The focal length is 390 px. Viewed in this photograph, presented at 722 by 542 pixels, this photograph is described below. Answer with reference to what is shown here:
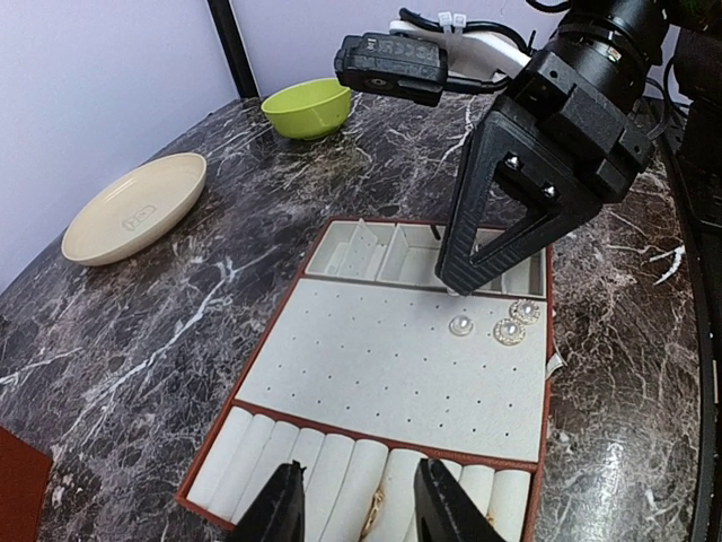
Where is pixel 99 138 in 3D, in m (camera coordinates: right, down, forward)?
(-0.403, -0.216, 0.505)

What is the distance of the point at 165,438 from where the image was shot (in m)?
0.200

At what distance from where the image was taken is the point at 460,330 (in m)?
0.186

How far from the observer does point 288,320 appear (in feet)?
0.720

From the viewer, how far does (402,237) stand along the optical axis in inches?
9.88

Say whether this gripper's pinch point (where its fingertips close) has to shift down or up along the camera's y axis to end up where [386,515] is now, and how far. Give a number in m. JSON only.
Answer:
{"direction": "down", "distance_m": 0.041}

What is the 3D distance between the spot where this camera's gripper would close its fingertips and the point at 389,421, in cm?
7.3

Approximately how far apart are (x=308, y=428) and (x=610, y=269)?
0.700 ft

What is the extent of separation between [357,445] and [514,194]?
0.464ft

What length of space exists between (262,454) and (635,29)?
0.276 m

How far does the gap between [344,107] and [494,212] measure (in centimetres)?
23.1

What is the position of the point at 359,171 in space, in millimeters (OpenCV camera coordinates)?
(8, -100, 370)

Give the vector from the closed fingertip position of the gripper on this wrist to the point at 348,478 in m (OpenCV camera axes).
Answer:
(-0.004, 0.031, 0.053)

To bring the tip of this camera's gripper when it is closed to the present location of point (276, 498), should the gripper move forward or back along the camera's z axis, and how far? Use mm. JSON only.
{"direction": "back", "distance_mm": 19}

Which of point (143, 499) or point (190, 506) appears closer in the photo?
point (190, 506)

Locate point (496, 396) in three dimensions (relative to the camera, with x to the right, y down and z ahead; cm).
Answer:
(6.5, 5.5, 15.9)

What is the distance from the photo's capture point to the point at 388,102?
495 millimetres

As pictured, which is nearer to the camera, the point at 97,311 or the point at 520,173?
the point at 520,173

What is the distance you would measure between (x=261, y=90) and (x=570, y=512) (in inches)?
33.47

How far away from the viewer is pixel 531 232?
160mm

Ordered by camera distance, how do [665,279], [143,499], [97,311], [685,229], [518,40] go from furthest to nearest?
[97,311]
[685,229]
[665,279]
[143,499]
[518,40]

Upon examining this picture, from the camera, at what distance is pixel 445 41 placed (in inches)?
6.03

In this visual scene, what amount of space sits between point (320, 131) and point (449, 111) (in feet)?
0.524

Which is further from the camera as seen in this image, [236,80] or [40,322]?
[236,80]

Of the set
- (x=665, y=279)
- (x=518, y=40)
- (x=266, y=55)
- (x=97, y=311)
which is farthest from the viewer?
(x=266, y=55)

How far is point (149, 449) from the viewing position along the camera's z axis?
0.195 meters

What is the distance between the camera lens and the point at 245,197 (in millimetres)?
380
